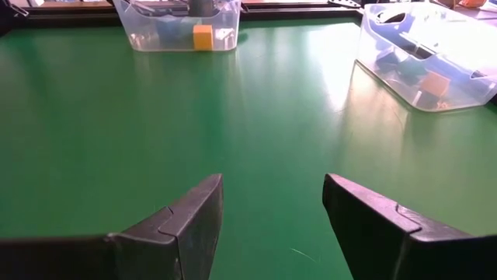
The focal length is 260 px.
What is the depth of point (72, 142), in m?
0.27
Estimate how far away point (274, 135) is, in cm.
29.3
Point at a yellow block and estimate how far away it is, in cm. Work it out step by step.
Location: (203, 30)
Edge pixels: (203, 25), (203, 50)
Span in pixels = 50 − 25 = 25 px
True span ≈ 4.0 cm
Distance = focal length × true span ÷ span in pixels = 260 × 4.0 ÷ 25 = 41.6 cm
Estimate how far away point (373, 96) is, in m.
0.37
